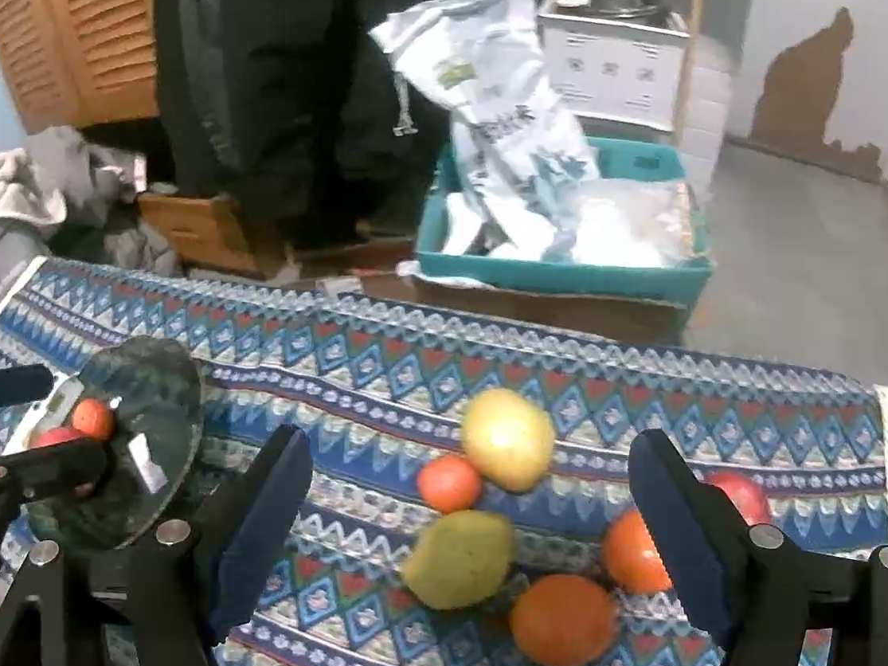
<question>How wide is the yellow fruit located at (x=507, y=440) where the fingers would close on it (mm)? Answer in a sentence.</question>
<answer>The yellow fruit located at (x=507, y=440) has a width of 73 mm.</answer>
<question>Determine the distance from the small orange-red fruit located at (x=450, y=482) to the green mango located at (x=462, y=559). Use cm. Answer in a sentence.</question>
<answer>The small orange-red fruit located at (x=450, y=482) and the green mango located at (x=462, y=559) are 6 cm apart.</answer>
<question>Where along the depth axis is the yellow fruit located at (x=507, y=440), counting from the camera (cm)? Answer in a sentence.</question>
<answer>Seen from the camera, the yellow fruit located at (x=507, y=440) lies at a depth of 33 cm.</answer>
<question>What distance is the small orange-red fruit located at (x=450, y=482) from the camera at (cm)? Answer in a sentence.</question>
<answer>From the viewpoint of this photo, the small orange-red fruit located at (x=450, y=482) is 33 cm away.</answer>
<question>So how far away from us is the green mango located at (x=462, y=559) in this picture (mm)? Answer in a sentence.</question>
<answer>From the viewpoint of this photo, the green mango located at (x=462, y=559) is 272 mm away.</answer>
